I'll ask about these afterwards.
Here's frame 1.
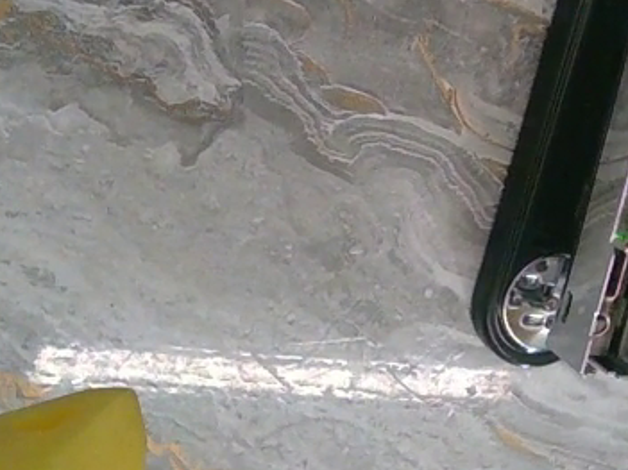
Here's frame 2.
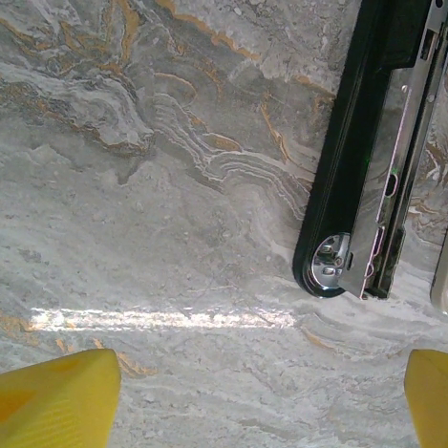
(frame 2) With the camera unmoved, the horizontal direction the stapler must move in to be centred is left.
